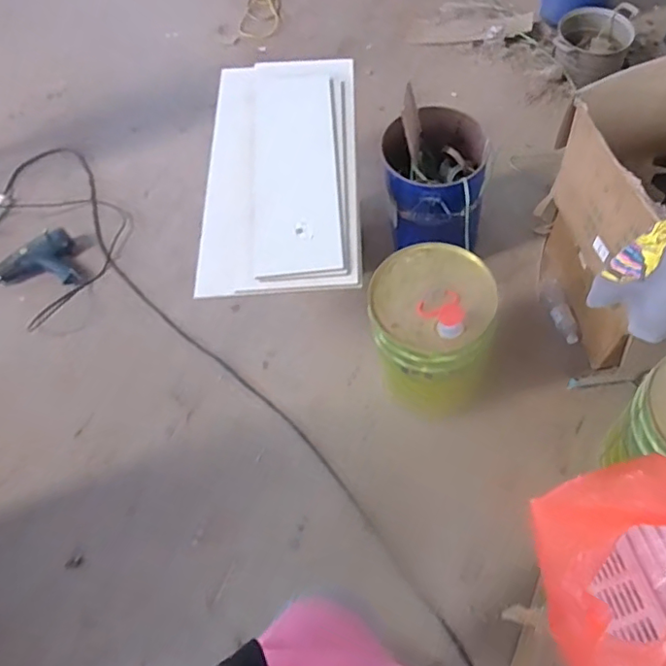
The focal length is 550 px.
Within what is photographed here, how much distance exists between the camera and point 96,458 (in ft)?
4.901

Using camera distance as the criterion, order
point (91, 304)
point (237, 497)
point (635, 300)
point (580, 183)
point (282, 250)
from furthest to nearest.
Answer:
point (91, 304) > point (237, 497) > point (282, 250) > point (580, 183) > point (635, 300)

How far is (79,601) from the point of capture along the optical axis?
1.313 m

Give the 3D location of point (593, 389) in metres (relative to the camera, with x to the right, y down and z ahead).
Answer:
(0.704, 0.153, 1.375)

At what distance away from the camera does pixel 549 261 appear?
61.02 inches

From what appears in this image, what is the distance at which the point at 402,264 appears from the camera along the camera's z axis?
1.203m

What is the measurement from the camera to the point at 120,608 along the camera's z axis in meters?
1.299

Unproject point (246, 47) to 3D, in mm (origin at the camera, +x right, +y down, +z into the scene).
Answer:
(-304, -1073, 2191)

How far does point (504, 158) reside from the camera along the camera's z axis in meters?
1.801

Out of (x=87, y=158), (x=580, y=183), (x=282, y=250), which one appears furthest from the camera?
(x=87, y=158)

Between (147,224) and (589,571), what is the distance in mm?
1725

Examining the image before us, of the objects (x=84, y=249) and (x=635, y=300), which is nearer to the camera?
(x=635, y=300)

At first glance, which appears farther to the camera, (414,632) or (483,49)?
(483,49)

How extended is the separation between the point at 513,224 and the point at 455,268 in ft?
2.553

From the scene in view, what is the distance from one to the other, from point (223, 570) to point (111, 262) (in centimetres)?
97.6

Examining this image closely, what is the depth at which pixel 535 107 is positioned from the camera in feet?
6.021

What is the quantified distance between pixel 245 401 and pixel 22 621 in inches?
26.16

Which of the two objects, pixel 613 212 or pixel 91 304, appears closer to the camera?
pixel 613 212

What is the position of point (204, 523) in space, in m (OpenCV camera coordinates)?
(-0.302, 0.471, 1.401)

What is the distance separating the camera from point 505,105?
1.887 m

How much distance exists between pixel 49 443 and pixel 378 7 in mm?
1918

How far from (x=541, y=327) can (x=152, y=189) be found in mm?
1313

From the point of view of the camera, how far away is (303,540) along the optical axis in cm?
134.5
